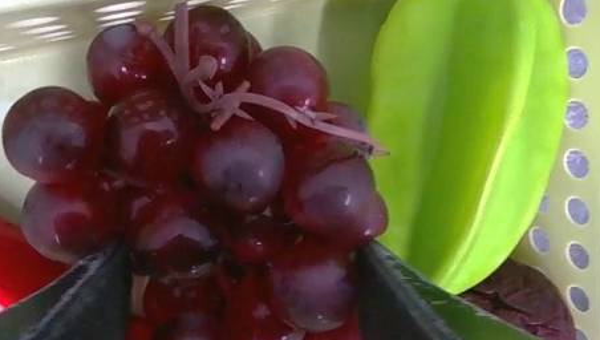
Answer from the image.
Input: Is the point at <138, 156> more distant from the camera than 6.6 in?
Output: Nope.
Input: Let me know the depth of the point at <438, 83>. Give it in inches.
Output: 5.9 in.
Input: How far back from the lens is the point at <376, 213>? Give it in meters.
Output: 0.118 m.
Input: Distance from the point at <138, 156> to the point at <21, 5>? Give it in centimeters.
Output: 3.9 cm.
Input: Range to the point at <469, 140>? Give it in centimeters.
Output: 14.5 cm.
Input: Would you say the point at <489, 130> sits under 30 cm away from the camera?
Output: Yep.
